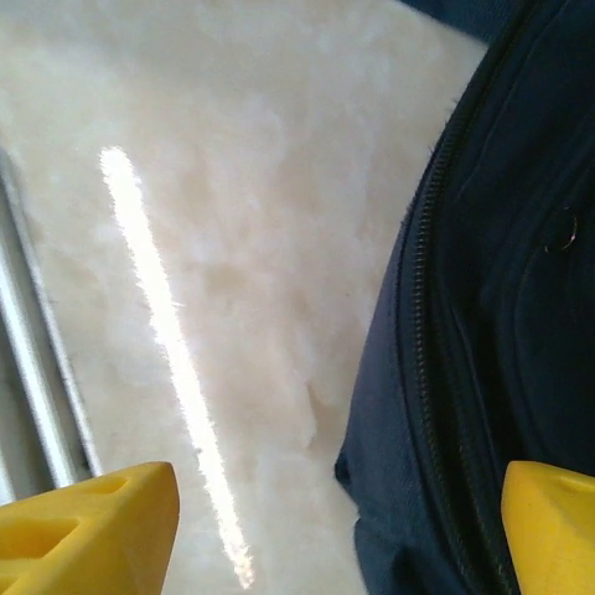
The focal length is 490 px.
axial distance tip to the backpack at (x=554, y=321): 0.056 m
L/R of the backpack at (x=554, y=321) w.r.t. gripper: Right
